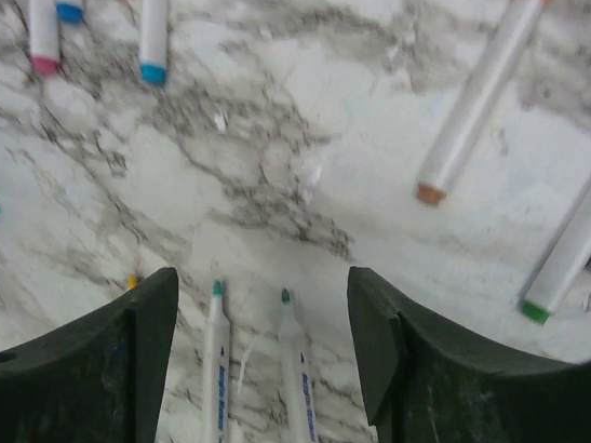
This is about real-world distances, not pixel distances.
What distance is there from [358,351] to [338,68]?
0.13 meters

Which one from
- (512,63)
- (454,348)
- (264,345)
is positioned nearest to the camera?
(454,348)

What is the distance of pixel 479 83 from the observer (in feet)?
0.59

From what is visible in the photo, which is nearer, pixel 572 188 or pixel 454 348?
pixel 454 348

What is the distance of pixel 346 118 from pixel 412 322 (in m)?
0.12

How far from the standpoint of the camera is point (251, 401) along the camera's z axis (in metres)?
0.21

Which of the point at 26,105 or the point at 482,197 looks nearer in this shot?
the point at 482,197

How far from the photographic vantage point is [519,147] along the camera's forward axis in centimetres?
18.6

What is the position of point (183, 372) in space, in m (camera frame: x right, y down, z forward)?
(-0.057, 0.077, 0.214)

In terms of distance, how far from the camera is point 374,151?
0.20 m

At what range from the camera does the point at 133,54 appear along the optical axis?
212mm

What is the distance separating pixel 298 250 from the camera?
0.20 meters

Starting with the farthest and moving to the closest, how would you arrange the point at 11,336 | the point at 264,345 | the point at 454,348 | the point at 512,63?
the point at 11,336, the point at 264,345, the point at 512,63, the point at 454,348

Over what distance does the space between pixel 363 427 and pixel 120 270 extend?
0.470 feet

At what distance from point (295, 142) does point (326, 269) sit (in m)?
0.06

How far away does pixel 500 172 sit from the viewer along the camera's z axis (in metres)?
0.19

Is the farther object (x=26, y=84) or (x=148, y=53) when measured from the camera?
(x=26, y=84)

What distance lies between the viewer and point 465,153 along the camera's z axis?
0.601 feet

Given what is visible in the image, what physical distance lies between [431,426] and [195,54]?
0.19m

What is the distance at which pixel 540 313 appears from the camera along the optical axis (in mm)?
179

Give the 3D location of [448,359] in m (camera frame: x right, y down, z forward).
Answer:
(0.025, 0.023, 0.071)

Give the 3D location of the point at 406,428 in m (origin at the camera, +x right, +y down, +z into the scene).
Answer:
(0.022, 0.041, 0.085)

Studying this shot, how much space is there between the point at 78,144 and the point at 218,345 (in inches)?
4.99
